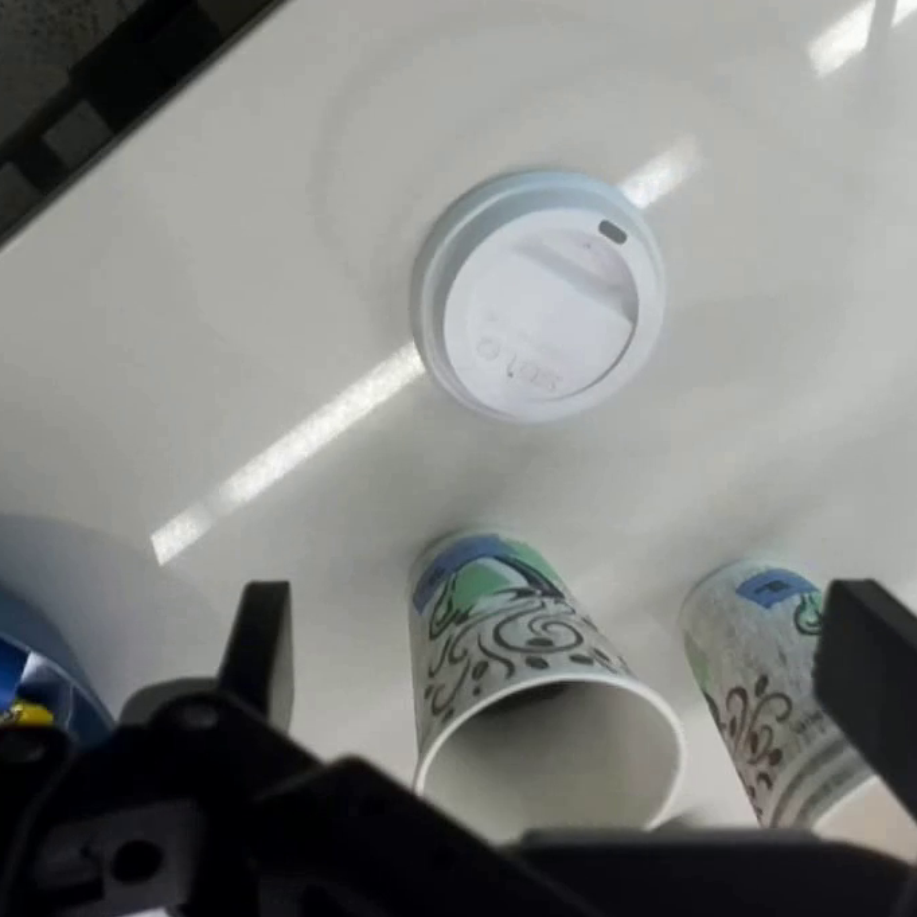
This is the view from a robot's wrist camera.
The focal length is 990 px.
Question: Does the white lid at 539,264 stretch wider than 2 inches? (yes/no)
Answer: Yes

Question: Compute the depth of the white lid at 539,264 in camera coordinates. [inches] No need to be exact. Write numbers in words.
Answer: Thirteen inches

